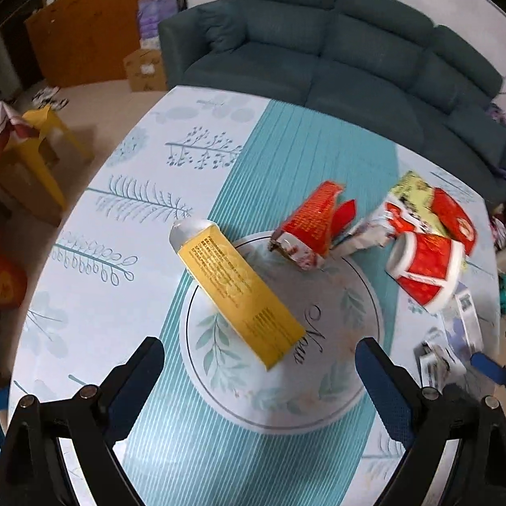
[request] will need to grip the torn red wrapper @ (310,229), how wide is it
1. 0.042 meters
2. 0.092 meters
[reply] 1.
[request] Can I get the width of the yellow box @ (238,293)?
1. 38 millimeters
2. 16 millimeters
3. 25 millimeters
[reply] 1.
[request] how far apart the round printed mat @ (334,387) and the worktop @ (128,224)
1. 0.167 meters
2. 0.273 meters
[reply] 2.
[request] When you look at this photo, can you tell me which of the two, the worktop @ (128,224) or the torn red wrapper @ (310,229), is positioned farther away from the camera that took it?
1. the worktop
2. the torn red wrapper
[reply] 1.
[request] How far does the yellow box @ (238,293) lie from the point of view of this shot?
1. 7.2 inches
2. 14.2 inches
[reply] 1.
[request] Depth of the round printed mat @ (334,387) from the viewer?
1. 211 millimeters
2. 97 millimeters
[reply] 1.
